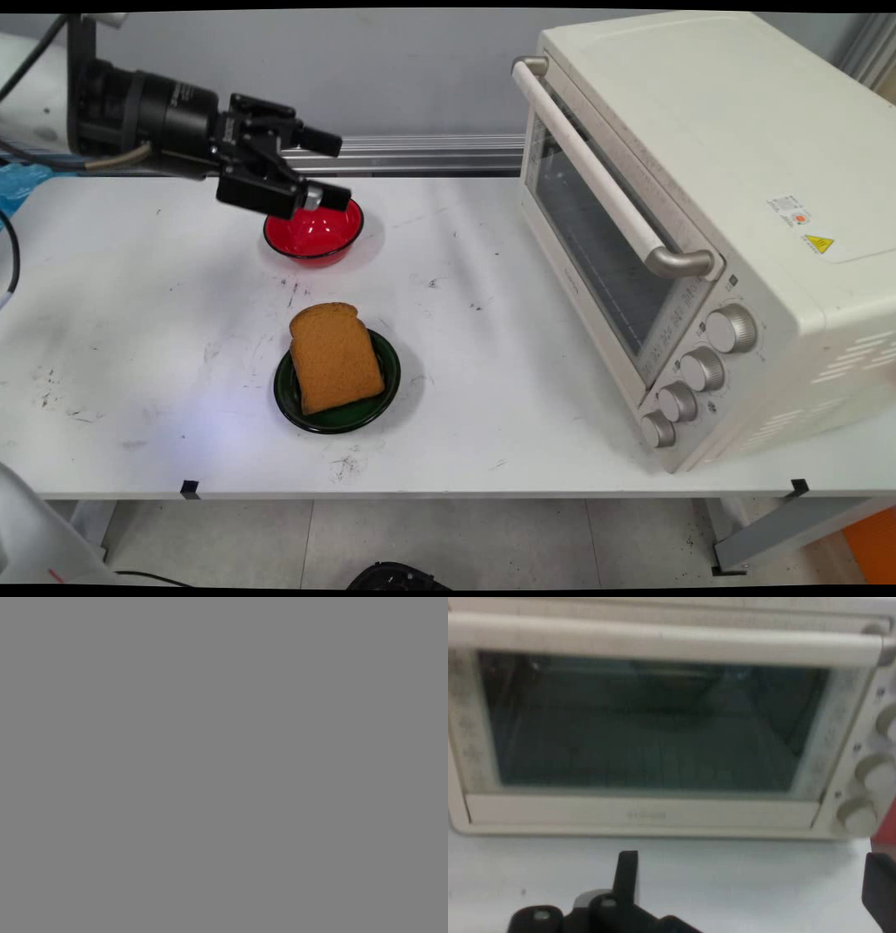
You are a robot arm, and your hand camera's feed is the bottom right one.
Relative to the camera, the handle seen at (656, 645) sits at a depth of 0.39 metres.
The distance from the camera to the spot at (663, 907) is 0.55 metres.
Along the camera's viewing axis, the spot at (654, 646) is 0.39 metres out.
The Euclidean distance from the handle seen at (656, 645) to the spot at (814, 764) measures 0.25 metres.
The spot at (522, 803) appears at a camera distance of 0.56 metres.
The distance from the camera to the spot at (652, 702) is 0.50 metres.
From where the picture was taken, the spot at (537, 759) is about 0.52 metres away.
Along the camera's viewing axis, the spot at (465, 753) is 0.51 metres out.
